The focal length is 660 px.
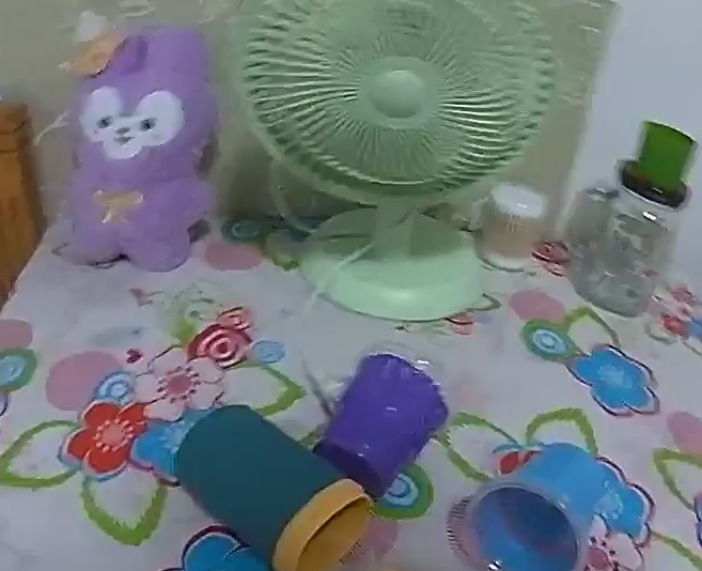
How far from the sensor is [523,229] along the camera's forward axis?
634 millimetres

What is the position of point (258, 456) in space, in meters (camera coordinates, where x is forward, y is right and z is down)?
(0.354, -0.052, 0.094)

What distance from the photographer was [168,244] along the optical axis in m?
0.584

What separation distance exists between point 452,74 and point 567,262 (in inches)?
13.50

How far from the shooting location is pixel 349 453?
37.2cm

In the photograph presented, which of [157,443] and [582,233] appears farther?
[582,233]

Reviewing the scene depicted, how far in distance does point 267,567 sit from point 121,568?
0.087 m

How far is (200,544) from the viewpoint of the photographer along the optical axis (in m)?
0.359

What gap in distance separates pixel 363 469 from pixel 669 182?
1.287 ft

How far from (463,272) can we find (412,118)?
0.715 feet

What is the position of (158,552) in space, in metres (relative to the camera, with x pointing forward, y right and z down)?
(0.351, -0.114, 0.154)

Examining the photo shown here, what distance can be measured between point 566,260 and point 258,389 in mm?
386

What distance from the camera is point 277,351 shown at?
0.513 meters

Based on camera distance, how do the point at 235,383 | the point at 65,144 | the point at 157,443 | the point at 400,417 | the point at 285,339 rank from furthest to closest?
the point at 65,144 > the point at 285,339 > the point at 235,383 > the point at 157,443 > the point at 400,417

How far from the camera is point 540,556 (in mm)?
363

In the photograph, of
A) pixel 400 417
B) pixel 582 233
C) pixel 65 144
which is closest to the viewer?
pixel 400 417

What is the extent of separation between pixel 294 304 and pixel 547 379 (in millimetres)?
223

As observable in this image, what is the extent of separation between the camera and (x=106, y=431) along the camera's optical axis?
426 mm

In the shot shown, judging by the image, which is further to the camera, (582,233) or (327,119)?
(582,233)

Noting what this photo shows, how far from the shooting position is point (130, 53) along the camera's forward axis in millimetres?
549

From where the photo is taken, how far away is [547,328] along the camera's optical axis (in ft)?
1.901

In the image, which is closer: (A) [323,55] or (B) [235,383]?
(A) [323,55]

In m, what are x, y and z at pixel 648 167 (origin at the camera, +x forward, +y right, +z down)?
(0.553, 0.267, -0.119)
